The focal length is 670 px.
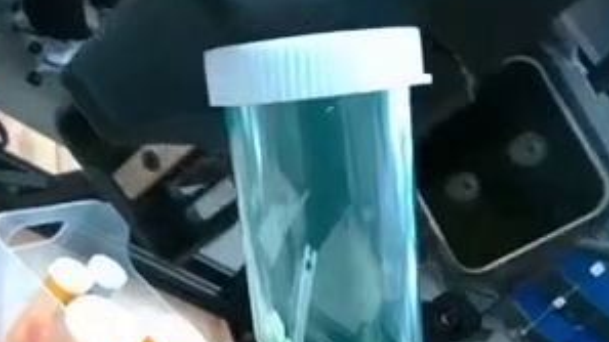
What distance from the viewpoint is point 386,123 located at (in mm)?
83

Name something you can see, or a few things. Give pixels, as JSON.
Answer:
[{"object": "teal see-through bottle", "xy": [327, 267]}]

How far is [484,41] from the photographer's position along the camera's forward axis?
13.0cm

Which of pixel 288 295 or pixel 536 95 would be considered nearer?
pixel 288 295

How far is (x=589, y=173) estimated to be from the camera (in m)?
0.152

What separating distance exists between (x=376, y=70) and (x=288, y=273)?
2.7 cm

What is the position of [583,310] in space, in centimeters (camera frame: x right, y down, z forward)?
(172.7, 86.9, 411.1)

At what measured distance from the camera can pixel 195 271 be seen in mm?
622

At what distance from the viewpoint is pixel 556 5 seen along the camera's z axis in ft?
0.410

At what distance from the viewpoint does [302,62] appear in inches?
3.15

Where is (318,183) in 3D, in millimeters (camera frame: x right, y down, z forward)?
(2, 2, 82)

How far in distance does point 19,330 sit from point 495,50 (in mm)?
309

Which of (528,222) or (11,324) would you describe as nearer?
(528,222)

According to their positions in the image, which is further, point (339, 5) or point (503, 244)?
point (503, 244)

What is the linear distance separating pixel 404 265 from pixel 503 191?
82 mm

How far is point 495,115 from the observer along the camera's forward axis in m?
0.162

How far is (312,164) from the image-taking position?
82mm

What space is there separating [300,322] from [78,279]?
0.335m
